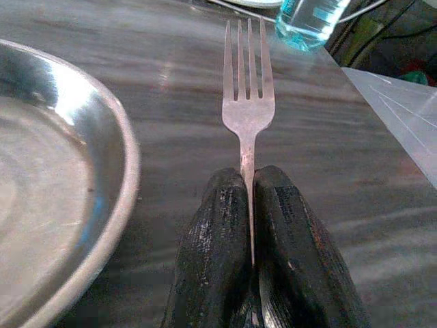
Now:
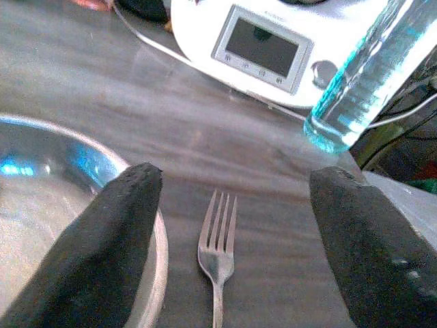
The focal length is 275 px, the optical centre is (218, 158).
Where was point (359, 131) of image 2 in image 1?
[333, 24]
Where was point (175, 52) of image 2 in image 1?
out of view
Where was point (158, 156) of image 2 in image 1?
[114, 67]
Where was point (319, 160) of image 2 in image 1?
[295, 60]
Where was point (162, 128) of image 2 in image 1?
[115, 40]
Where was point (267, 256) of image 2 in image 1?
hidden
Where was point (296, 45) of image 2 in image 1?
out of view
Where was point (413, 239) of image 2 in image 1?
on the gripper
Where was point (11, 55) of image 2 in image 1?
out of view
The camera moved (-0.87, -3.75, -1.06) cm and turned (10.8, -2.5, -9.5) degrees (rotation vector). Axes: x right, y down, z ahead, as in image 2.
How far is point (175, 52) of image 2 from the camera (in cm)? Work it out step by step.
Match in image 1: out of view, so can't triangulate
Depth by eye ≈ 40.6 cm
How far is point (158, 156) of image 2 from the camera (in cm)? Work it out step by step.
Match in image 1: (114, 67)
Lens distortion: small
Without the rotation = (114, 67) rotated by (-10.8, 2.5, 9.5) degrees = (143, 109)
Disparity in y = 109 − 156 = -47 px
Pixels from centre = 109 − 158 = -49 px
Depth = (focal length × move down − pixels from centre × move ahead) / disparity = (275 × (-3.75) − (-49) × (-1.06)) / (-47) = (-1031.25 − 51.94) / (-47) = -1083.19 / (-47) = 23.0 cm
